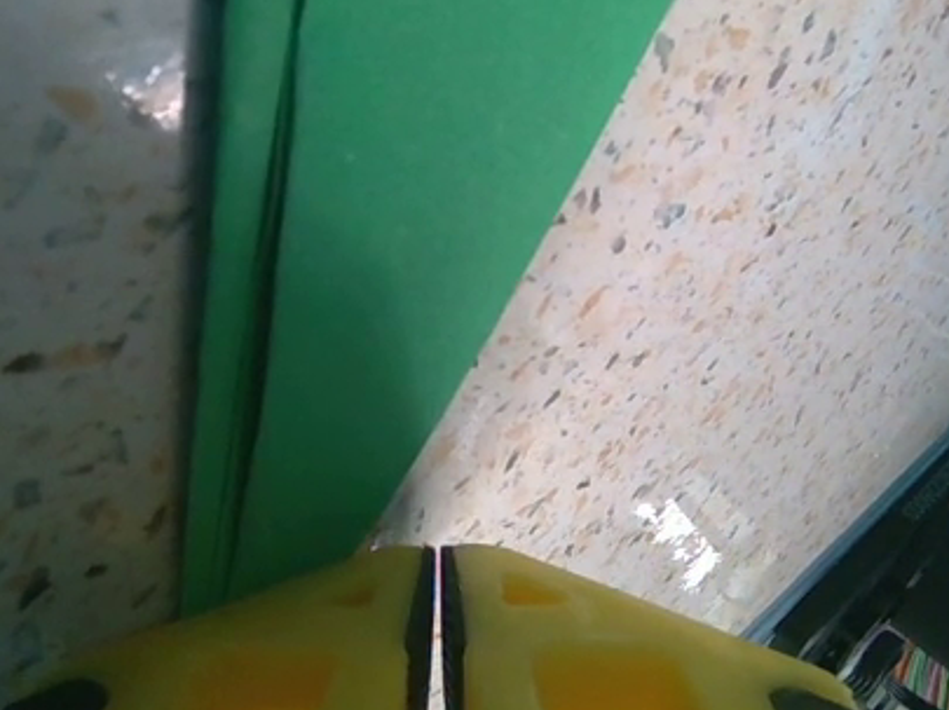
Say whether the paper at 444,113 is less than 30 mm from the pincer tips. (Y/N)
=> N
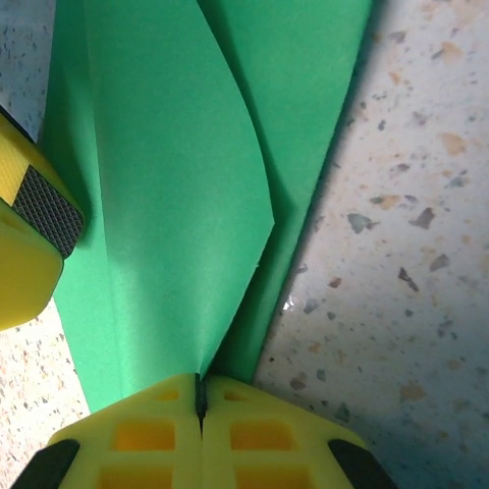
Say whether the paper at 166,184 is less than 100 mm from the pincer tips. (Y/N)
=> Y
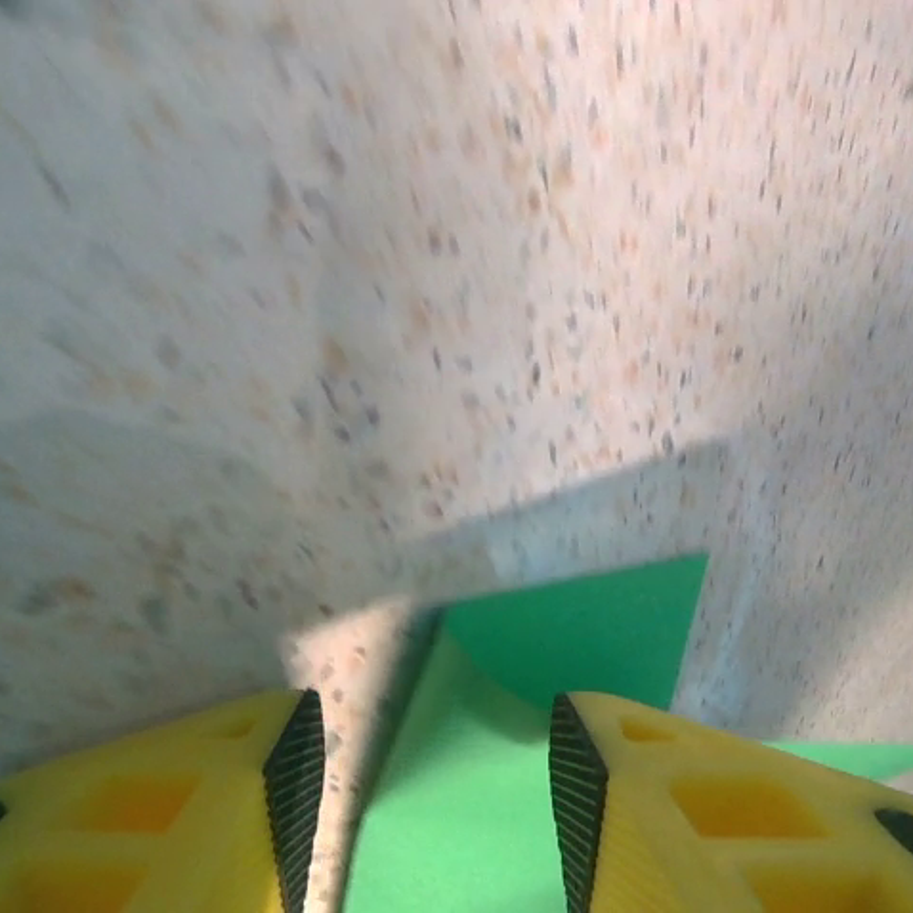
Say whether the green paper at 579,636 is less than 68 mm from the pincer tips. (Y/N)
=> Y
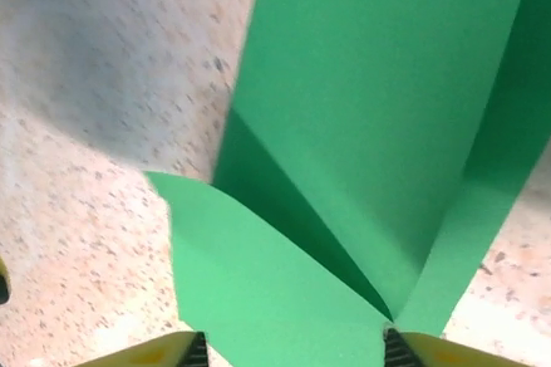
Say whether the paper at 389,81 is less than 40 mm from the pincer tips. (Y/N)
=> N
